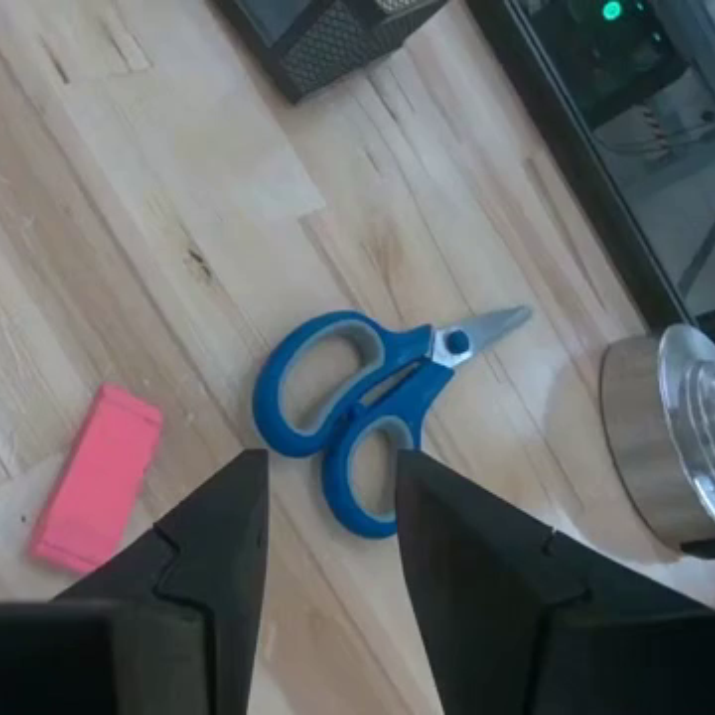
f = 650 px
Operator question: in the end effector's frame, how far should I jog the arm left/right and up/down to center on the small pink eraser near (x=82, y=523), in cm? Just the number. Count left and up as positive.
(5.7, -3.8)

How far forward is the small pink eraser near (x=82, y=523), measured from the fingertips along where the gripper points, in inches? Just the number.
1.5

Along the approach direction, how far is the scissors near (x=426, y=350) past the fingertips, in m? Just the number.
0.146

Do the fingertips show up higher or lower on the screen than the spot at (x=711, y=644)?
higher

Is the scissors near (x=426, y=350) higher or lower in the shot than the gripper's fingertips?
higher

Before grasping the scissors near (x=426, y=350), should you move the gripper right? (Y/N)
Y

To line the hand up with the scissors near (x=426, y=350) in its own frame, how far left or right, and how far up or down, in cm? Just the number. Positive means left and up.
(-5.0, -3.0)

